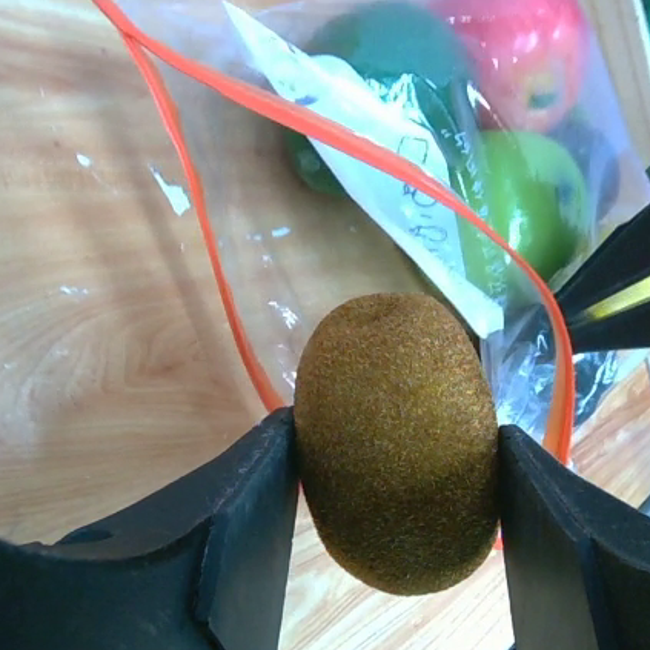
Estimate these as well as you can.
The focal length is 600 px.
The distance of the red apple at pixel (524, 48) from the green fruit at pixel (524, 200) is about 7.0 cm.
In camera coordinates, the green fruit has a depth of 23.1 cm.
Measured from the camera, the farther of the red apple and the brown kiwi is the red apple.
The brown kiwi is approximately 4.4 cm in width.
